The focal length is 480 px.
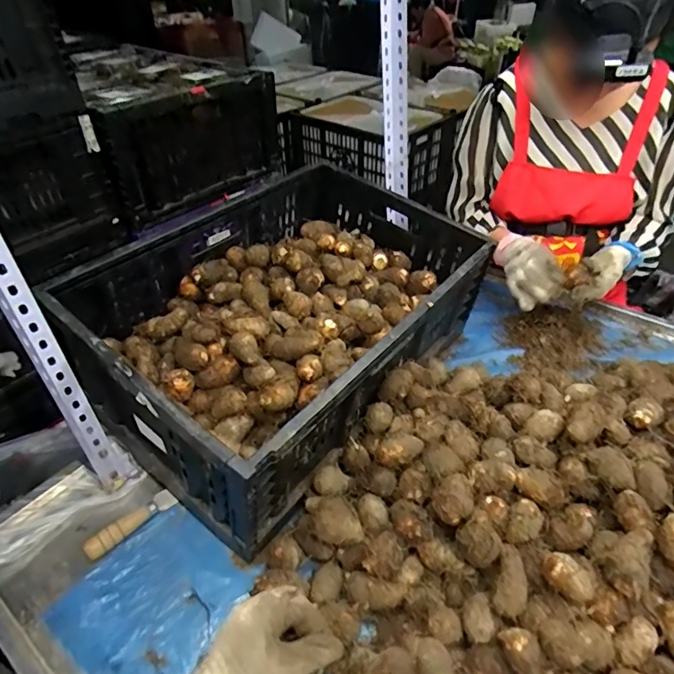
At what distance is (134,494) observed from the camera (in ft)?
2.322

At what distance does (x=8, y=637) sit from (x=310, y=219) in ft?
2.701

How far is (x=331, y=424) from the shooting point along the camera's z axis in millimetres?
653

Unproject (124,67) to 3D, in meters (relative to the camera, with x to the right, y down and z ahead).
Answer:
(-0.494, -0.625, 1.119)

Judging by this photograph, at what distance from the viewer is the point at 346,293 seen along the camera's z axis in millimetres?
826

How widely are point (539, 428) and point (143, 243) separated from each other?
2.061 feet

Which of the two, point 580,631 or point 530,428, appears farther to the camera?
point 530,428

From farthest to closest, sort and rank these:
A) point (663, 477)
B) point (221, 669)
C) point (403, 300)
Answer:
point (403, 300)
point (663, 477)
point (221, 669)

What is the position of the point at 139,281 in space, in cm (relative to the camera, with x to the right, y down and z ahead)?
(-31.3, -8.8, 76.3)

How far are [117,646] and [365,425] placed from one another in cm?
41.0

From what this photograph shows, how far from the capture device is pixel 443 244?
2.914 ft

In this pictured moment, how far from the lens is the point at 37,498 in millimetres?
684

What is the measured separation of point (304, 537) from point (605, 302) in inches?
32.96

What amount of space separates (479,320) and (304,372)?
0.488m

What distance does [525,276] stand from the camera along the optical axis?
87.8cm

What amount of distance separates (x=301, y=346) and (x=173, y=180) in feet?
1.820

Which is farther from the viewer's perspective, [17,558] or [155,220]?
[155,220]

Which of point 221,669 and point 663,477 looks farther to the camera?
point 663,477

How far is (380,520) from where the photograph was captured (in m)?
0.631

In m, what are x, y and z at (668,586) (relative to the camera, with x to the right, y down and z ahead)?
(0.359, 0.271, 0.521)

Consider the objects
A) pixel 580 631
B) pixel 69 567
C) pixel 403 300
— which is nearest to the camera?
pixel 580 631

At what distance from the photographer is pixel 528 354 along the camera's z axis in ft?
3.050

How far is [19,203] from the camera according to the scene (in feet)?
3.004
